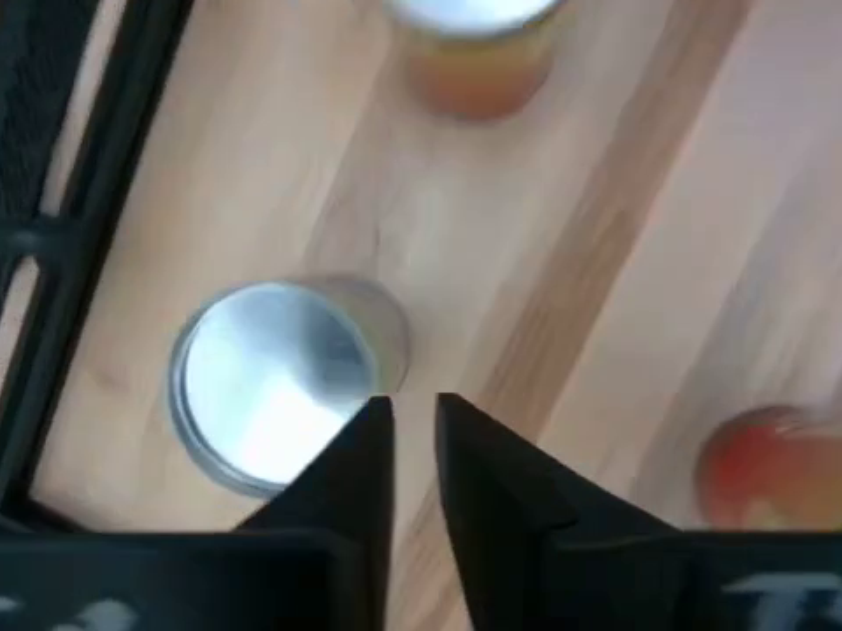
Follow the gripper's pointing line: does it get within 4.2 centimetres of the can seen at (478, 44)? no
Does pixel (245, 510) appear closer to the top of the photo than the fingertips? No.
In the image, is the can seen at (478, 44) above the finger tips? Yes.
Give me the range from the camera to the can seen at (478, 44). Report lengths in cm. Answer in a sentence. That's 16 centimetres.
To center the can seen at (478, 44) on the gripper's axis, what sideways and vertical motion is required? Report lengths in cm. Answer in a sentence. It's 2 centimetres to the right and 7 centimetres up in the gripper's frame.
